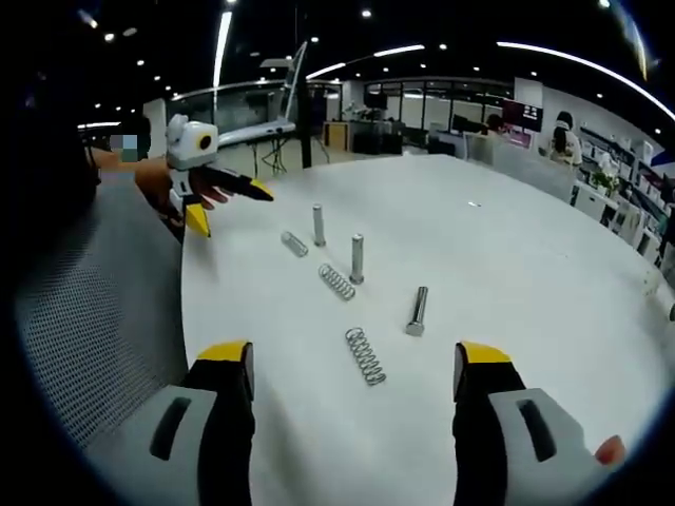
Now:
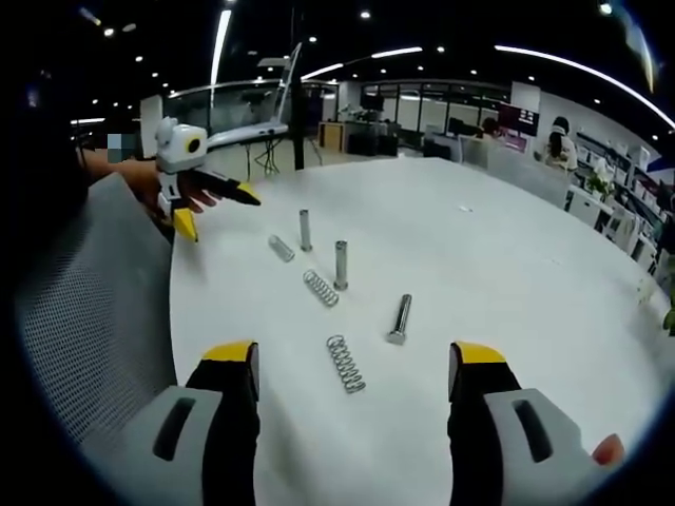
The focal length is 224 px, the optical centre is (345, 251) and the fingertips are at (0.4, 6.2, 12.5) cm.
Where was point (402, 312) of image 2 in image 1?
[419, 303]
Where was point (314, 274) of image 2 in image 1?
[330, 268]
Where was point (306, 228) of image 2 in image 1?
[319, 223]
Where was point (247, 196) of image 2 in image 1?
[259, 192]
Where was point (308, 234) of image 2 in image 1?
[321, 230]
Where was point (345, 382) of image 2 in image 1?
[365, 374]
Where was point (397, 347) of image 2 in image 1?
[415, 338]
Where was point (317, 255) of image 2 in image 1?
[331, 250]
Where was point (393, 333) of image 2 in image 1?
[412, 324]
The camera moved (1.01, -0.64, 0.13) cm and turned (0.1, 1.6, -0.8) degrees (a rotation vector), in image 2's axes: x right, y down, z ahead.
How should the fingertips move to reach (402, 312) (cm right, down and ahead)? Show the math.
Match in image 1: (419, 303)
Lens distortion: small
With the camera's turn undone = (419, 303) rotated by (-0.1, -1.6, 0.8) degrees = (411, 304)
Disparity in x = 411 − 402 = 9 px, too small to triangulate
Depth ≈ 21.2 cm
Right of the camera ≈ 5.6 cm
Down from the camera ≈ 6.0 cm
Offset = (right, down, depth) − fingertips = (5.6, 6.0, 21.2) − (0.4, 6.2, 12.5) = (5.2, -0.2, 8.7) cm
Between the fingers? no
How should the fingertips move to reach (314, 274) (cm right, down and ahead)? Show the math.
Match in image 1: (330, 268)
Lens distortion: small
With the camera's turn undone = (330, 268) rotated by (-0.1, -1.6, 0.8) degrees = (323, 268)
Disparity in x = 323 − 314 = 9 px, too small to triangulate
Depth ≈ 26.1 cm
Right of the camera = (x − centre x) × depth / focal length = (314 − 345) × 26.1 / 224 = -3.6 cm
Down from the camera = (y − centre y) × depth / focal length = (274 − 251) × 26.1 / 224 = 2.7 cm
Offset = (right, down, depth) − fingertips = (-3.6, 2.7, 26.1) − (0.4, 6.2, 12.5) = (-4.0, -3.5, 13.6) cm
Between the fingers? no
